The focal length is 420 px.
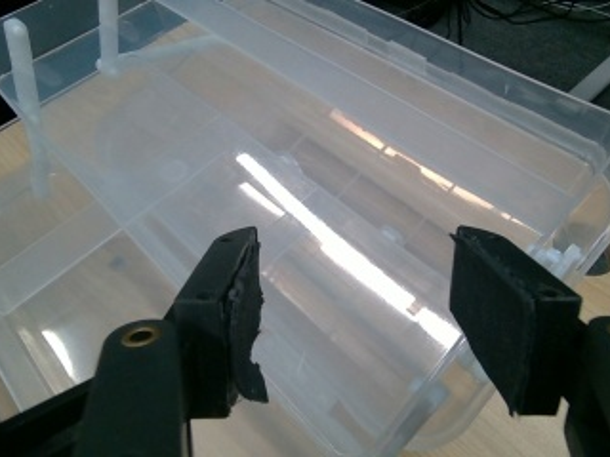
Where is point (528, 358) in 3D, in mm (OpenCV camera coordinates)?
(39, 23, 70)

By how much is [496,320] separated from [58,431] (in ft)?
0.258

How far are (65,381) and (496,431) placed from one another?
317 millimetres

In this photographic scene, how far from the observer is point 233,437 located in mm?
288

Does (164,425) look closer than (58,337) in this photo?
Yes

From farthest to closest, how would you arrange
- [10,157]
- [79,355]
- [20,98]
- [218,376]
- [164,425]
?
1. [10,157]
2. [79,355]
3. [20,98]
4. [218,376]
5. [164,425]

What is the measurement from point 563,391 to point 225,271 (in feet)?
0.216

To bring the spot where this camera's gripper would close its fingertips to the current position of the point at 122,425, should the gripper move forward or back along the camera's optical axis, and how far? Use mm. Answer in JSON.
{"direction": "back", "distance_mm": 61}

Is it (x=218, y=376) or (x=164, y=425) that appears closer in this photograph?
(x=164, y=425)

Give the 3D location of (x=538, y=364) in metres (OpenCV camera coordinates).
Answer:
(0.041, 0.024, 0.070)

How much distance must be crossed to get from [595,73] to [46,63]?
1.559 meters

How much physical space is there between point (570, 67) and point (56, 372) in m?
1.648

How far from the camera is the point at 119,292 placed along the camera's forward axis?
359 mm

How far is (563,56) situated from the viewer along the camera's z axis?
139.7 cm

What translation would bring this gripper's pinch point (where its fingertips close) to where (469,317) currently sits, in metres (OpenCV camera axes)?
(0.024, 0.011, -0.020)

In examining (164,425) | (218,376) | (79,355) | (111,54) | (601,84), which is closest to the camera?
(164,425)

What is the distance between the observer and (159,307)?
0.347 meters

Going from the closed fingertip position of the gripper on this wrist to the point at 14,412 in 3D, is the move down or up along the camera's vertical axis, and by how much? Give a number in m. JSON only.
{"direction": "down", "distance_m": 0.129}

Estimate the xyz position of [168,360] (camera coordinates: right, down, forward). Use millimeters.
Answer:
(-20, 20, 62)

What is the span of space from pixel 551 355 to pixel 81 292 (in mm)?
378

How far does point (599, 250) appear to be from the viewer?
196 mm

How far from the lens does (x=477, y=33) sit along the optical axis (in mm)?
1512

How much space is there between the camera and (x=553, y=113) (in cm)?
16.0

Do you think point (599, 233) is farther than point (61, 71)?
No

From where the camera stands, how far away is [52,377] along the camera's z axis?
326 millimetres

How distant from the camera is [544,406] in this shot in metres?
0.072

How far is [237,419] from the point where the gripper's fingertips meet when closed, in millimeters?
230
